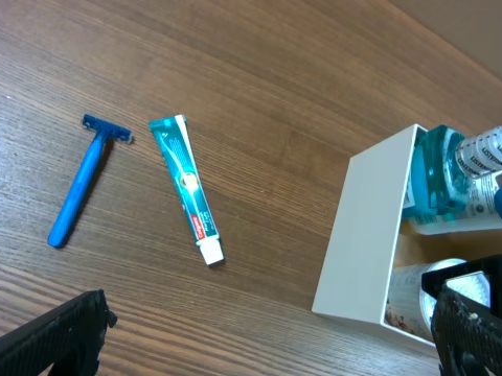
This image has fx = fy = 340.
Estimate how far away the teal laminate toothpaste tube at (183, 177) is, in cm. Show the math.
Actual size ≈ 14.2 cm
Opposite edges: (166, 119), (209, 265)
Apparent size = √((209 - 166)² + (265 - 119)²) = 152 px
Depth = focal length · actual size / apparent size = 340 · 14.2 / 152 = 31.8 cm
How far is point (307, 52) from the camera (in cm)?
42.1
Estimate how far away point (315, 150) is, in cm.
38.9
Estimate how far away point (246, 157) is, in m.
0.35
